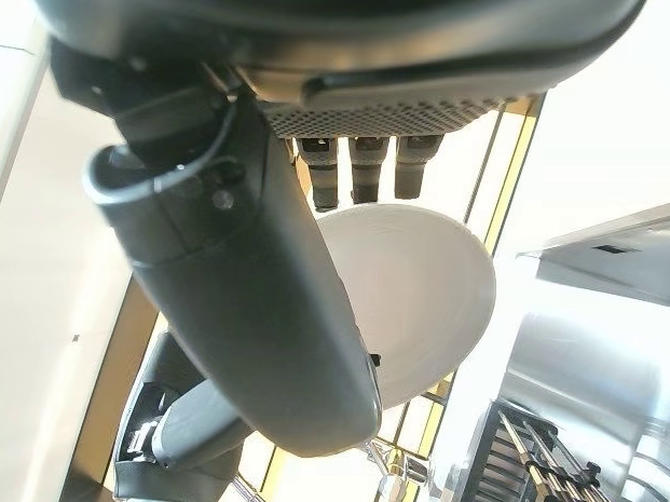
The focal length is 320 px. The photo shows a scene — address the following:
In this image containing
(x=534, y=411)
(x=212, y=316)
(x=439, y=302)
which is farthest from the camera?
(x=534, y=411)

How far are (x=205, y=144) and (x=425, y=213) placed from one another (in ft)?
0.516

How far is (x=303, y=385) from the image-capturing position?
0.078 m

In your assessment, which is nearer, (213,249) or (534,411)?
(213,249)

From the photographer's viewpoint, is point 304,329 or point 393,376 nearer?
point 304,329

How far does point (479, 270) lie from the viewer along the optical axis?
22.6cm

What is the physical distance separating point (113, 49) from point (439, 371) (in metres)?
0.282

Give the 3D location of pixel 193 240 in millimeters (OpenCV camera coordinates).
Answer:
(-24, -2, 56)

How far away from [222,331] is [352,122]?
0.052m

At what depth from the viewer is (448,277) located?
0.230 metres

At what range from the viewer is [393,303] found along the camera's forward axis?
0.241 meters

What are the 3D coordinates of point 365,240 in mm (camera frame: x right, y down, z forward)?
(18, -6, 196)

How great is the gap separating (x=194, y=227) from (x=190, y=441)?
21.2 cm

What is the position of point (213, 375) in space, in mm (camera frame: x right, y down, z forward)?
(-27, 28, 72)

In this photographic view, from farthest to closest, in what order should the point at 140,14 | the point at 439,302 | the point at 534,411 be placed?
the point at 534,411
the point at 439,302
the point at 140,14

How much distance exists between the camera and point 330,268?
0.271ft

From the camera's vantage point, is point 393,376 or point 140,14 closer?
point 140,14

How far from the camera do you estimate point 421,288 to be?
0.774 ft

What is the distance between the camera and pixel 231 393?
0.075 meters

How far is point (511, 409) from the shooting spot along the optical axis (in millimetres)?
476

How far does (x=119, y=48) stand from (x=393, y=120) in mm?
48

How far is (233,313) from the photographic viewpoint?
0.064 m

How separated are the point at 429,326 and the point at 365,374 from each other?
17.6 cm
